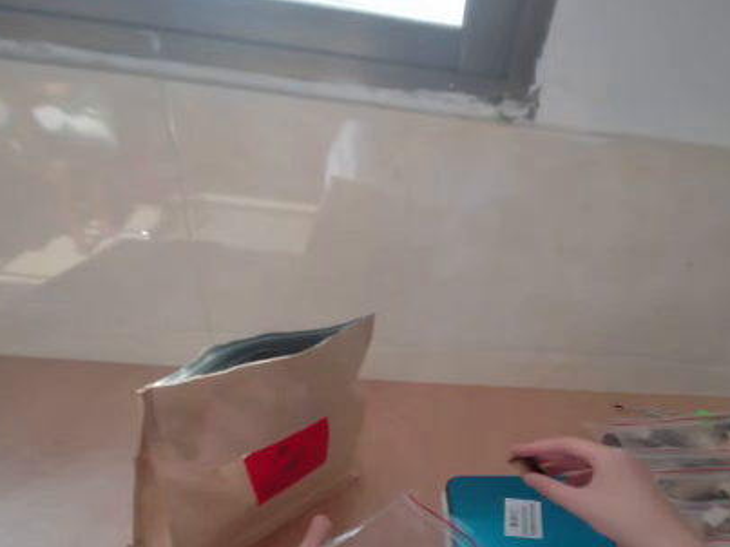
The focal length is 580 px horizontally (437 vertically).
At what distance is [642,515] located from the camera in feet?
0.90

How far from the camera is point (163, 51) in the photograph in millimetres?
582

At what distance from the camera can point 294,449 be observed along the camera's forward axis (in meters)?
0.38

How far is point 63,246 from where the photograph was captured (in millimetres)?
2616

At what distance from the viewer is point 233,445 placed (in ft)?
1.14

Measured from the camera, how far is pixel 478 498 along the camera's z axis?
0.43 meters

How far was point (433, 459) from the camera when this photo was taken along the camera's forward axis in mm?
535

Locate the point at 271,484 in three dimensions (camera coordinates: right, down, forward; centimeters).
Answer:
(-6.7, 19.1, 38.2)

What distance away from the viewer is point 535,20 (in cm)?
54.3

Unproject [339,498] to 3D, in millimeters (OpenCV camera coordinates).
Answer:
(-27, 255, 467)

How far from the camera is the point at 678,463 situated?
0.47 m

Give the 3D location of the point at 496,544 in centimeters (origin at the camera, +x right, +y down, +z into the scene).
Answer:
(9.4, 27.0, 37.9)
